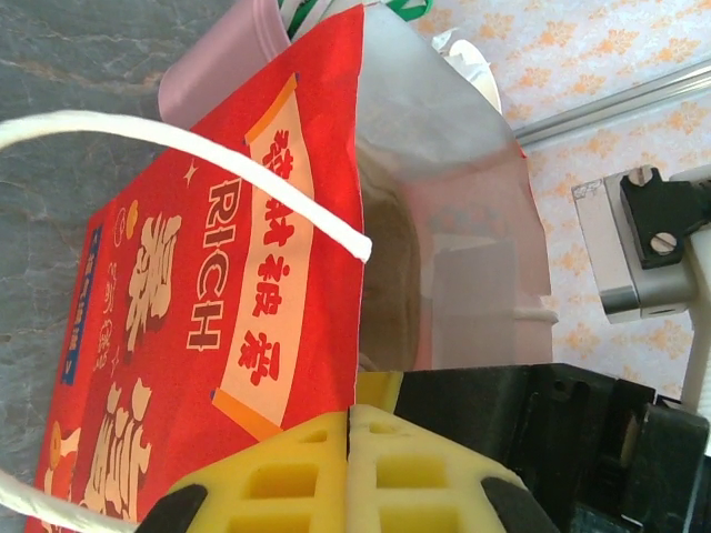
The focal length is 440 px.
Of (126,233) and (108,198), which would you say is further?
(108,198)

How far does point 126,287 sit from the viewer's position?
0.705 feet

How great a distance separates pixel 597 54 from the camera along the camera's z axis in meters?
0.69

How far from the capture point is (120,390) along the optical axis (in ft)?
0.63

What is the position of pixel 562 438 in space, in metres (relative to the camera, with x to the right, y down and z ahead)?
(0.051, 0.041, 0.103)

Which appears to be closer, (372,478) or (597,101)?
(372,478)

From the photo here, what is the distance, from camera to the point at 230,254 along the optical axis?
0.483 ft

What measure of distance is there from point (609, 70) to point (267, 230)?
0.80 metres

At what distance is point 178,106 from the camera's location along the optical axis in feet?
1.11

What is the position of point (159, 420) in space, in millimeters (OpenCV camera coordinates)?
(-69, 55, 157)

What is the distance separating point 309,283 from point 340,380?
0.091ft

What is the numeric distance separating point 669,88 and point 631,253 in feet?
2.62

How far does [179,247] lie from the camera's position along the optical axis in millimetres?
177

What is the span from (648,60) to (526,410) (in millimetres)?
808

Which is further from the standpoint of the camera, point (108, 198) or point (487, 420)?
point (108, 198)

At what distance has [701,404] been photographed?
9.7 cm

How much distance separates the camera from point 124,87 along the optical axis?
336mm
